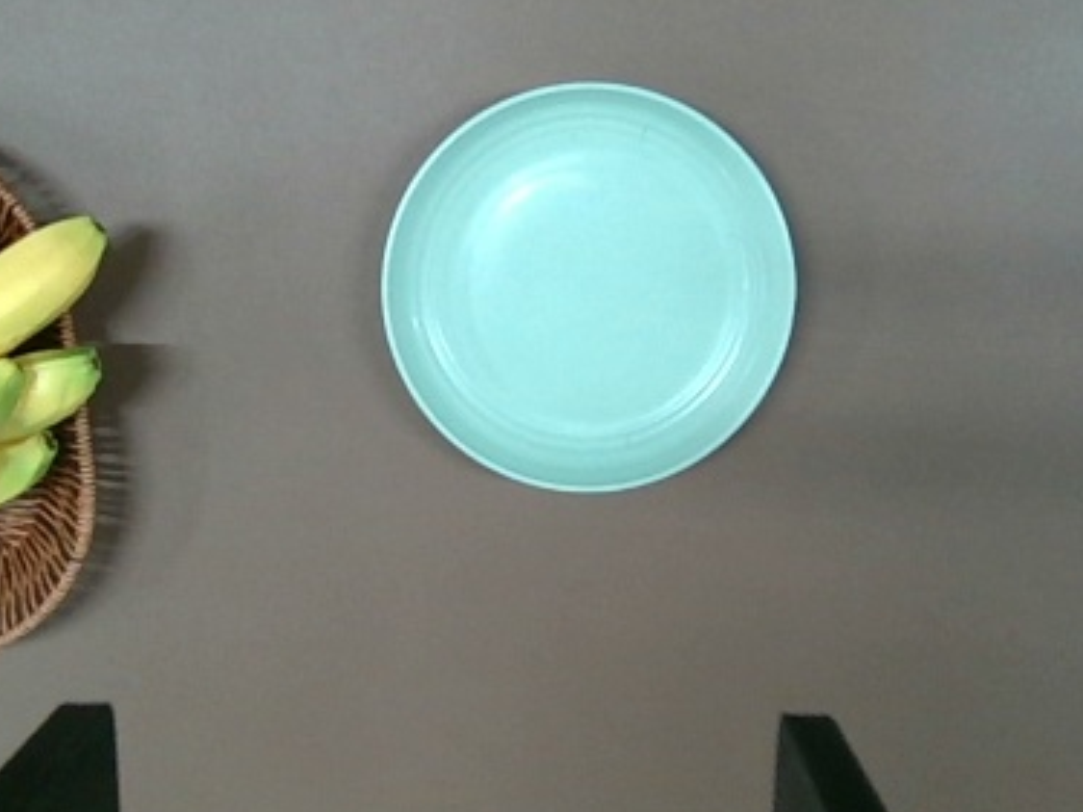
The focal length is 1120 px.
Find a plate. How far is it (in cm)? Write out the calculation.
Pixel: (590, 287)
Edge pixels: (382, 288), (795, 288)
Size in the image = 795 − 382 = 413 px
Actual size ≈ 19.9 cm
Depth = focal length × actual size ÷ size in the image = 1120 × 19.9 ÷ 413 = 54.0 cm
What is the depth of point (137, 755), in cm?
62.3
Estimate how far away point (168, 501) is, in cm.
59.4
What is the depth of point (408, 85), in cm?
54.9
